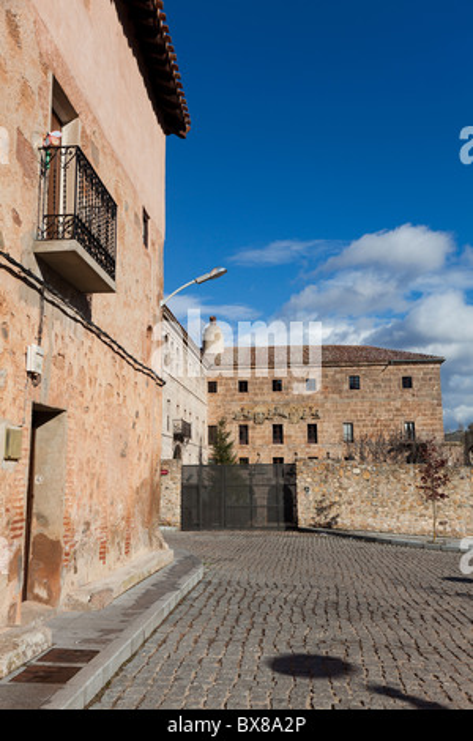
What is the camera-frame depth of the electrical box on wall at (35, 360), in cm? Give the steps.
Opposite edges: (35, 344), (34, 375)
Actual span across the view: about 29.3 cm
Apparent span = sqrt((35 - 34)^2 + (375 - 344)^2) = 31 px
Focal length: about 620 px
Depth = focal length * actual span / apparent span = 620 * 29.3 / 31 = 586.0 cm
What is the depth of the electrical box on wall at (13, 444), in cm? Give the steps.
Opposite edges: (14, 427), (13, 461)
Actual span across the view: about 30.2 cm
Apparent span = sqrt((14 - 13)^2 + (461 - 427)^2) = 34 px
Depth = focal length * actual span / apparent span = 620 * 30.2 / 34 = 550.7 cm
